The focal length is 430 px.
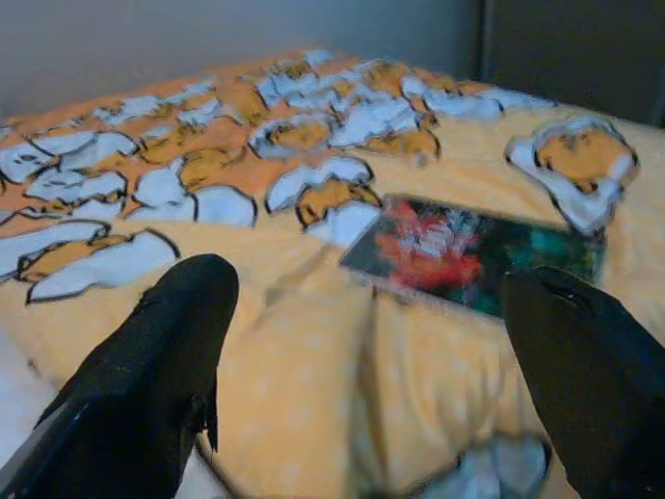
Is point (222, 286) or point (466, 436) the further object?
point (466, 436)

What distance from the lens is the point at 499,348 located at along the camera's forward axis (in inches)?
11.39

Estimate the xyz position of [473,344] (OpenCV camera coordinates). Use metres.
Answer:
(0.096, 0.066, 0.293)

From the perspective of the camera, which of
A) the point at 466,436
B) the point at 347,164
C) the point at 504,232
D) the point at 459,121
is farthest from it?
the point at 459,121

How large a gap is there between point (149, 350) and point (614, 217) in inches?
16.82

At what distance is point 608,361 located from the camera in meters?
0.065

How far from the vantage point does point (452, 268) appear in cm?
35.4

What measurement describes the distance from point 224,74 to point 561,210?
0.998 meters

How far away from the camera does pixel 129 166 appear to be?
2.244 ft

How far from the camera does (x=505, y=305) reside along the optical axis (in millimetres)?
101

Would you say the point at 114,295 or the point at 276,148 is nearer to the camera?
the point at 114,295

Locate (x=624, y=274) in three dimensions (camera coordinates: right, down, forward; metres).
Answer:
(0.234, 0.020, 0.337)

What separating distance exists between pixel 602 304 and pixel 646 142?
532 mm

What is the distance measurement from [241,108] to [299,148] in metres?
0.247

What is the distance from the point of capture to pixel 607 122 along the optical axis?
21.12 inches

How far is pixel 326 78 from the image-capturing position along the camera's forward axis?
3.070ft

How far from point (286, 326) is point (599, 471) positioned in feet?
0.717

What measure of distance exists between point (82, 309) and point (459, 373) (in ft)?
0.937

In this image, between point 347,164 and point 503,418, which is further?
point 347,164

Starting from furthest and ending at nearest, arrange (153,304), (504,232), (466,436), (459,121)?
(459,121)
(504,232)
(466,436)
(153,304)

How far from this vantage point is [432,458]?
0.824 ft

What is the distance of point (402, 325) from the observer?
0.313 m

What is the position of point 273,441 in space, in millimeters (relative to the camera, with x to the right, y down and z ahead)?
(-31, 97, 212)
